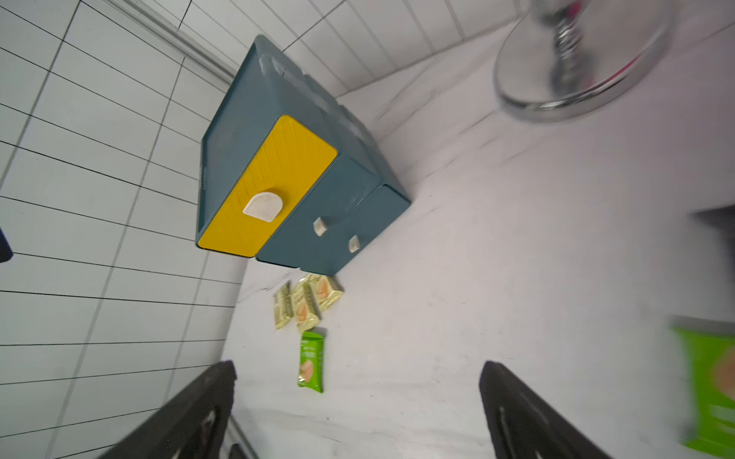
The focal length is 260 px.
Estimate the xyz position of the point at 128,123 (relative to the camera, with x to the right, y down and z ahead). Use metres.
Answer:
(-0.486, -0.207, 0.537)

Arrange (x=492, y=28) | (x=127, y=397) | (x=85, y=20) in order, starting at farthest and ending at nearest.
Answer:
(x=127, y=397)
(x=85, y=20)
(x=492, y=28)

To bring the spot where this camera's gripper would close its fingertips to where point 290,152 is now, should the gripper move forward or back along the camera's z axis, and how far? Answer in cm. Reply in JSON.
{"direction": "forward", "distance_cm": 16.5}

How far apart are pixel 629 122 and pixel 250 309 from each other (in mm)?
702

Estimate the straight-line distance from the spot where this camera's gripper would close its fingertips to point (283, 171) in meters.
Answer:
0.224

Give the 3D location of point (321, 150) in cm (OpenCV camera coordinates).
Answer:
(-4.1, -7.7, 27.0)

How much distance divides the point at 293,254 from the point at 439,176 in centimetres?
23.0

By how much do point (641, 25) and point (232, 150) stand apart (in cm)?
41.8

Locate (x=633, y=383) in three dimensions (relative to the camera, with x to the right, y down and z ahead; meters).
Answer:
(0.209, 0.109, 0.196)

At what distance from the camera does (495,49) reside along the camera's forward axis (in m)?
0.347

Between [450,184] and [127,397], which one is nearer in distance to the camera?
[450,184]

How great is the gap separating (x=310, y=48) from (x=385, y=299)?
0.485 meters

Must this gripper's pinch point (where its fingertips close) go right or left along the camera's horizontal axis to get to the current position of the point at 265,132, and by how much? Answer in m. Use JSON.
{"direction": "left", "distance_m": 0.091}

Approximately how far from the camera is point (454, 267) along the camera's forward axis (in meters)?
0.312

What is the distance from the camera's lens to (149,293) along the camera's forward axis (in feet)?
1.878

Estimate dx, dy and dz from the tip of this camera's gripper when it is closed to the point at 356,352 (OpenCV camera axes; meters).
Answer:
(-0.006, 0.119, 0.286)

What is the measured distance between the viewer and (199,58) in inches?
23.96

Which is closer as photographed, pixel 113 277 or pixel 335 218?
pixel 335 218

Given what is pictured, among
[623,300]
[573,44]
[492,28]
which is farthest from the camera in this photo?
[492,28]

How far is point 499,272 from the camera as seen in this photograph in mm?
277

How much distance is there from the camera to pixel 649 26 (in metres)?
0.227

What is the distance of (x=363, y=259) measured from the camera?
0.418 meters

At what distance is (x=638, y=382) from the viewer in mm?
194

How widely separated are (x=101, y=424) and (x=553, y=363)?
2.640 ft

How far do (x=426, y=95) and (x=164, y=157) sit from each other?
0.574m

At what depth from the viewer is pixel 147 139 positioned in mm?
560

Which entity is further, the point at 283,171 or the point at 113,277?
the point at 113,277
